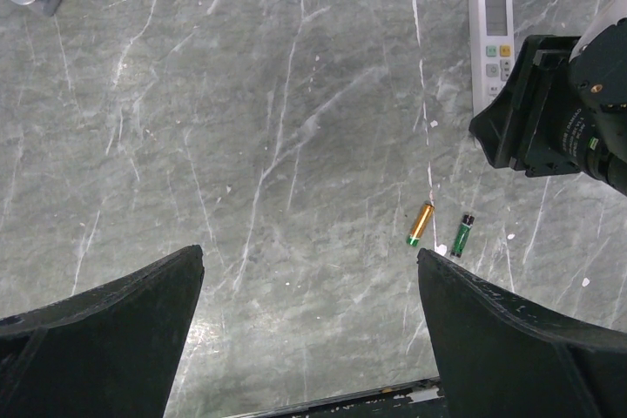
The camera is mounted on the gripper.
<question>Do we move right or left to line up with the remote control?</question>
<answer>right</answer>
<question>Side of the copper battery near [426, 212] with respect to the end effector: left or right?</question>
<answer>right</answer>
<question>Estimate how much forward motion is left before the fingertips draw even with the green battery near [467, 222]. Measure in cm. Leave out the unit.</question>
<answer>14.5</answer>
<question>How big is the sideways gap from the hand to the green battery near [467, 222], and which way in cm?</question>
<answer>right by 14.6</answer>
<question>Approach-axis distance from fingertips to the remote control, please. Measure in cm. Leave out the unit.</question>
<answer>24.5</answer>
